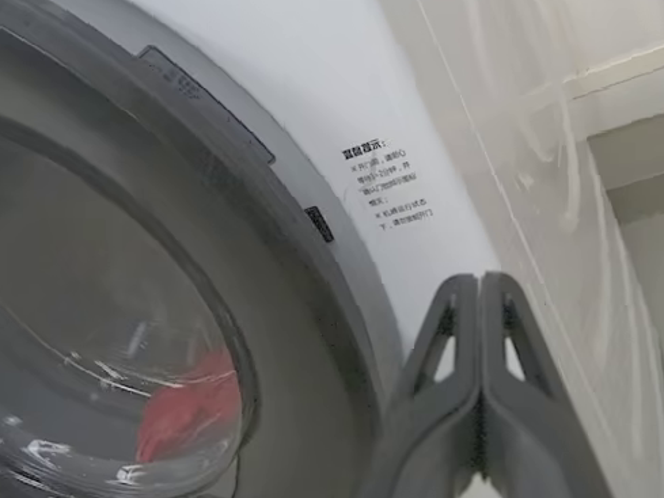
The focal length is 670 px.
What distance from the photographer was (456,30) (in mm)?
355

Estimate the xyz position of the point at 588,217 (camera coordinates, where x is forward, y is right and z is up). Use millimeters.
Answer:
(561, 225, 26)

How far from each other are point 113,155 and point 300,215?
88mm

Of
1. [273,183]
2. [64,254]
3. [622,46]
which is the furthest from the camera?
[622,46]

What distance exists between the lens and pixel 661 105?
1.040 meters

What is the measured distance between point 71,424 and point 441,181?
40.5cm

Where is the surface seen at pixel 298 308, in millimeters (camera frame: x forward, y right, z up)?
(314, -15, -27)

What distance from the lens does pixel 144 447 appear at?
551 mm

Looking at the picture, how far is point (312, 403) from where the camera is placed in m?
0.350

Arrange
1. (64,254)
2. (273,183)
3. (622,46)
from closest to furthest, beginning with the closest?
(273,183) < (64,254) < (622,46)

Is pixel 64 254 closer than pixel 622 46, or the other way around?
pixel 64 254

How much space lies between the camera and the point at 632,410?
1.644 ft

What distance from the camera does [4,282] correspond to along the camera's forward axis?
22.87 inches

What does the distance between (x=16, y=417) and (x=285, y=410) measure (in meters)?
0.295

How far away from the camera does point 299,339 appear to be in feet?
1.074

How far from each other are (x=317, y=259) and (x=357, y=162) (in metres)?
0.051

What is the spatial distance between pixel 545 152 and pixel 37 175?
35.2 cm

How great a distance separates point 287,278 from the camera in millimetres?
306

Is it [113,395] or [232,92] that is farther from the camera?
[113,395]

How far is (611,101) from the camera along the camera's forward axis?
3.488 ft

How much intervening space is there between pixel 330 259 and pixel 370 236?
0.035 m

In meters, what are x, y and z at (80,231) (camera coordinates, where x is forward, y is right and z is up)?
(0.511, -0.177, 0.014)

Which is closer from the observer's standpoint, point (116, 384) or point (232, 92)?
point (232, 92)
